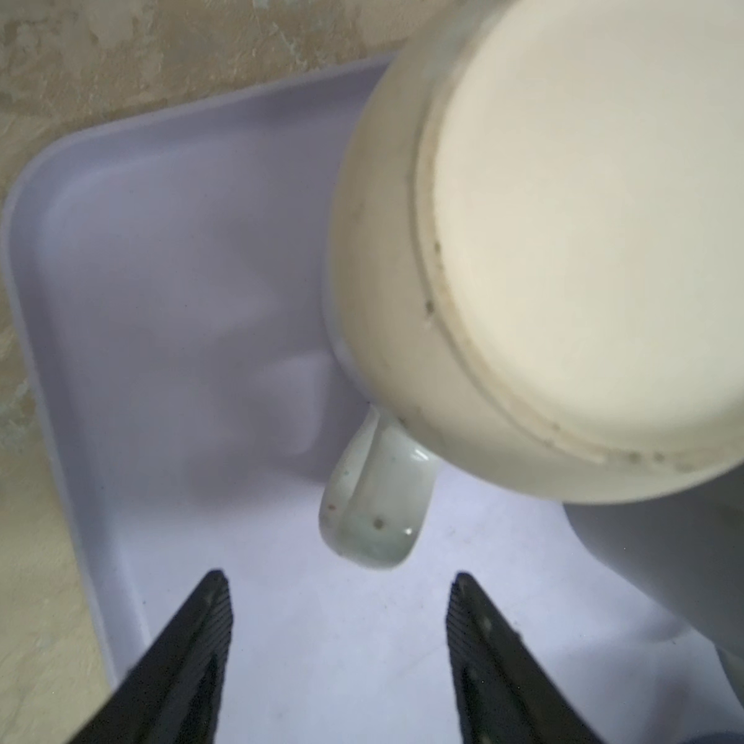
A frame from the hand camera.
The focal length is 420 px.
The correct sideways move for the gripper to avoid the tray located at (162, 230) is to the right.
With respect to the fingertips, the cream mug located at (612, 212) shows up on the right side of the frame.
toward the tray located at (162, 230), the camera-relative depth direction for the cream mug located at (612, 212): farther
